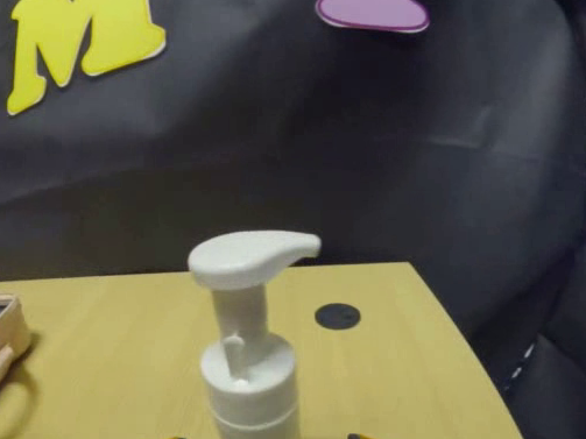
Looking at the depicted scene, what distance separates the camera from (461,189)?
62.2cm

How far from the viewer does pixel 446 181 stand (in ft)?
2.022

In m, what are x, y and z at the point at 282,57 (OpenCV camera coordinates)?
(-0.010, -0.285, 0.538)

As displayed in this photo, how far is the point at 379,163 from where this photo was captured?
608 millimetres

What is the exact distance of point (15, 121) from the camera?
56.4cm

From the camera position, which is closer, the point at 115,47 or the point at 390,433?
the point at 390,433

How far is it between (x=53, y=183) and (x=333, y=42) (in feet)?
1.783

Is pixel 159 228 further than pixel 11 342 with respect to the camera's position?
Yes

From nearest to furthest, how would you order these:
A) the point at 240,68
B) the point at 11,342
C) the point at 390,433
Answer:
the point at 390,433
the point at 11,342
the point at 240,68

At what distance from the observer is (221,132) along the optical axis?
58.3 cm

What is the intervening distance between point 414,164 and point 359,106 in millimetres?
137

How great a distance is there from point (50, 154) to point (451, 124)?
681 millimetres

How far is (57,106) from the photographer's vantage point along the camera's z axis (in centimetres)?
55.6

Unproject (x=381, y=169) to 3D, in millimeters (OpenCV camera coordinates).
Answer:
(143, -98, 611)

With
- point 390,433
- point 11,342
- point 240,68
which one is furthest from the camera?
point 240,68

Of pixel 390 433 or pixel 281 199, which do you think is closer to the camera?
pixel 390 433

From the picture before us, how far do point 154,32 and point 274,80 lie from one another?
21.0 centimetres

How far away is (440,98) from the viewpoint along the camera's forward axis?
568mm

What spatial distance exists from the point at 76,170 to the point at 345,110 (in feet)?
1.517

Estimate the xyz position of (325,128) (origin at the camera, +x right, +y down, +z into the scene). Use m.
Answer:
(0.052, -0.165, 0.588)

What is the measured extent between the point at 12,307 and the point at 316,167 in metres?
0.506

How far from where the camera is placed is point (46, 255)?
0.659m

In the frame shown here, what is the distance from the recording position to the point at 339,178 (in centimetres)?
61.6
